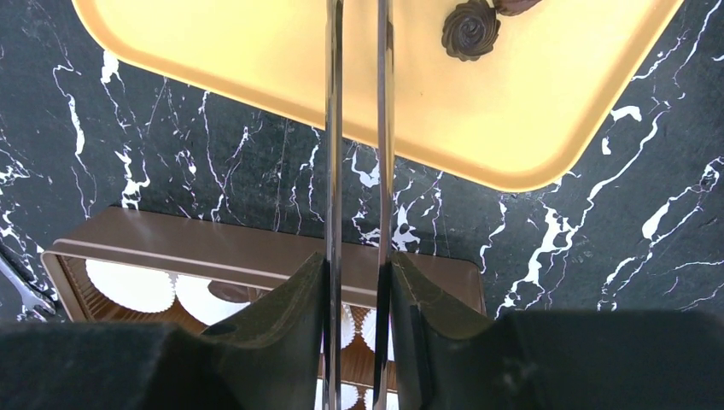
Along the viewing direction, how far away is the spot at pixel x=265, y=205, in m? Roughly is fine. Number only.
0.28
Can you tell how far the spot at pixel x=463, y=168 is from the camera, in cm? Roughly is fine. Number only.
23
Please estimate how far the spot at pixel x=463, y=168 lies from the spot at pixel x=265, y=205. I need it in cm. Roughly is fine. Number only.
15
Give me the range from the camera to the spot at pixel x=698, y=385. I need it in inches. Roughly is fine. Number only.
1
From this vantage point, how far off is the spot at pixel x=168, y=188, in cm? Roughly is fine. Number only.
29
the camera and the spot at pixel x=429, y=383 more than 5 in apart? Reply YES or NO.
NO
